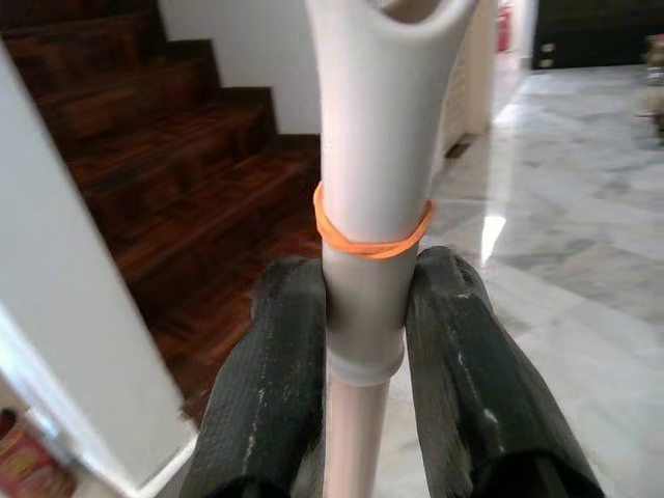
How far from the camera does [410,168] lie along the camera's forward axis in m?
0.070

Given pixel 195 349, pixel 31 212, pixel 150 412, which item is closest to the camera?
pixel 31 212

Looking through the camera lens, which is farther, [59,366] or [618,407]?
[618,407]

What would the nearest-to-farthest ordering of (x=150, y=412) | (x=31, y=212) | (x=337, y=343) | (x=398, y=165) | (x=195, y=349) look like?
(x=398, y=165) → (x=337, y=343) → (x=31, y=212) → (x=150, y=412) → (x=195, y=349)

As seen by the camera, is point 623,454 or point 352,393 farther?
point 623,454

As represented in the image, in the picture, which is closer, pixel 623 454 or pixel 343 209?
pixel 343 209

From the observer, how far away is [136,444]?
2.458 feet

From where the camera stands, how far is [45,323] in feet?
1.909

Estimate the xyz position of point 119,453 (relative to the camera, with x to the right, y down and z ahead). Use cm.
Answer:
(-36.9, 35.9, 72.7)

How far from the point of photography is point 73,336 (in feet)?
2.023

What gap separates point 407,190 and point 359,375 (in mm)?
54

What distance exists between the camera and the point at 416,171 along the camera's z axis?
2.81 inches

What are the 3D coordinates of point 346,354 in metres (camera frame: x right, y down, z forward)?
(0.003, 0.026, 0.100)

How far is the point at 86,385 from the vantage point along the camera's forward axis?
25.58 inches

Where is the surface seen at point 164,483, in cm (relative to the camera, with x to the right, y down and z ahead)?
(-32.1, 45.0, 79.6)

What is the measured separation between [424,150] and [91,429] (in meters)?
0.802

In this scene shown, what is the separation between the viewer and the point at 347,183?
72 mm

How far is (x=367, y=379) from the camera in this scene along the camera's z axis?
0.351 feet

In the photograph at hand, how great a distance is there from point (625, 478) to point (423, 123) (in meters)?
0.995

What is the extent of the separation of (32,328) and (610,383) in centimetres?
109.4

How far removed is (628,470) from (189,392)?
0.852 m

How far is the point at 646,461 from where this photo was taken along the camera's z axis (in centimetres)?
80.0
